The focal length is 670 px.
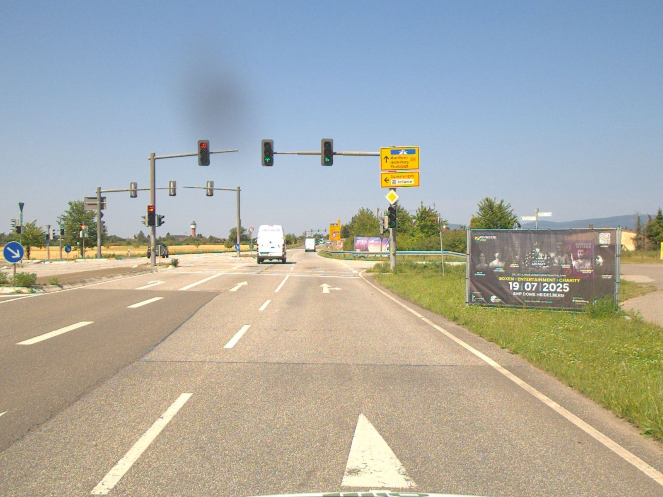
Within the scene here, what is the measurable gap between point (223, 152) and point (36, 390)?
31981 millimetres

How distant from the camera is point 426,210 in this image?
249ft

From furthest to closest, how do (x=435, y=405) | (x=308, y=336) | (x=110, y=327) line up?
(x=110, y=327), (x=308, y=336), (x=435, y=405)

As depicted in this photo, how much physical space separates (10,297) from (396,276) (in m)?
16.1

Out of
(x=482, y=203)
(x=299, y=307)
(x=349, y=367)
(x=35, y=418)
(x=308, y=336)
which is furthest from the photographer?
(x=482, y=203)

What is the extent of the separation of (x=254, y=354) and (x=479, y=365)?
3.14 metres

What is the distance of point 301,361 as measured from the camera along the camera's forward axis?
8923 mm

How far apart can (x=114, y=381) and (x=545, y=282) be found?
10879mm

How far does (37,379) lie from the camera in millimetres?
7660

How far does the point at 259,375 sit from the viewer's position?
26.2 feet

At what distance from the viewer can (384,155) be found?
35810mm

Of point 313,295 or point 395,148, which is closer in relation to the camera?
point 313,295

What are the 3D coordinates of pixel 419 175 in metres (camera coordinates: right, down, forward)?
(4.67, -3.68, 35.51)

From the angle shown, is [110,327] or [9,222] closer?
[110,327]

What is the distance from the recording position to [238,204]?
62.6 metres

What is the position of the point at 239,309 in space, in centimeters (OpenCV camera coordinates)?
(-219, 138, 1589)

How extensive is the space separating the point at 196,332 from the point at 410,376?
196 inches

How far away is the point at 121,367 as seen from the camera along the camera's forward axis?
8490 millimetres

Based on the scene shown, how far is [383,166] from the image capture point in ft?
118

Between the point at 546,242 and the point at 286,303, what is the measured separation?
22.4 ft

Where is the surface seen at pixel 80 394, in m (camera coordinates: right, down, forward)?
(-2.58, 1.43, 6.93)

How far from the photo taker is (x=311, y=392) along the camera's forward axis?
712 cm
